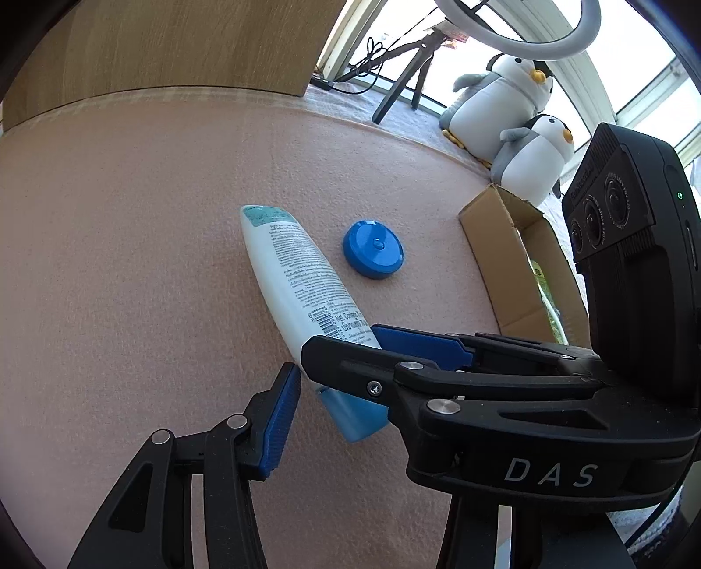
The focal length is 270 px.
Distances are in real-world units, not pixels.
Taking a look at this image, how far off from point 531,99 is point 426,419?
62.7cm

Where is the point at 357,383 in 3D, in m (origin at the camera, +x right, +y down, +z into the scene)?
(0.002, 0.030, 0.090)

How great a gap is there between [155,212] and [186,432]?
15.6 cm

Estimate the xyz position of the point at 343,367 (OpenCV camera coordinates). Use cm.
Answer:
(-0.3, 2.5, 9.4)

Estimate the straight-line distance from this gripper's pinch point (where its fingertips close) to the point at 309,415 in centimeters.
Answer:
4.9

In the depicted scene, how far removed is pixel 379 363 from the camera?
90 millimetres

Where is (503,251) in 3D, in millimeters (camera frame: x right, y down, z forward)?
(166, -50, 258)

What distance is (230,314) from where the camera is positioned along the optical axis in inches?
6.22

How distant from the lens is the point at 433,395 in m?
0.072

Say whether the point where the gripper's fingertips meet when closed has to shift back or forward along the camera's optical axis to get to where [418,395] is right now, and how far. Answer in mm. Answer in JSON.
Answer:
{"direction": "back", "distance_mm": 58}

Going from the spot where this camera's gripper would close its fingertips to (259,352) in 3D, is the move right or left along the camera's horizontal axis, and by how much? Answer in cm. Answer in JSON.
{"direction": "left", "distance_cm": 5.6}

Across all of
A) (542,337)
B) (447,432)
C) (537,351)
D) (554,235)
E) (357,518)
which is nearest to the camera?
(447,432)

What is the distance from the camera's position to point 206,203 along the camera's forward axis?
0.180 meters

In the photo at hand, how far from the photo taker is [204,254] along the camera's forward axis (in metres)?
0.165

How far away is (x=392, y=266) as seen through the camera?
215 millimetres

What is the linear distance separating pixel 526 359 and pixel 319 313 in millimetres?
98

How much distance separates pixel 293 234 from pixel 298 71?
0.301 meters

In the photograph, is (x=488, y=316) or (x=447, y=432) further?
(x=488, y=316)

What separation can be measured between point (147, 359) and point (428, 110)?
658 mm

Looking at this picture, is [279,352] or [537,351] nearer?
[537,351]

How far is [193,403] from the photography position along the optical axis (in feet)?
0.415

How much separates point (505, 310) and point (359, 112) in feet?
1.152

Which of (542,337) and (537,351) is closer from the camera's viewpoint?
(537,351)

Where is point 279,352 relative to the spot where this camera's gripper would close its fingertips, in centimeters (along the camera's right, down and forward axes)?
(-4.4, -0.1, 3.1)

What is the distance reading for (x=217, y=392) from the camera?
13.6 cm

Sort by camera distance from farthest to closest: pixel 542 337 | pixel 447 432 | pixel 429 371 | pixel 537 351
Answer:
1. pixel 542 337
2. pixel 537 351
3. pixel 429 371
4. pixel 447 432

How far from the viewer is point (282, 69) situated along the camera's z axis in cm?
25.7
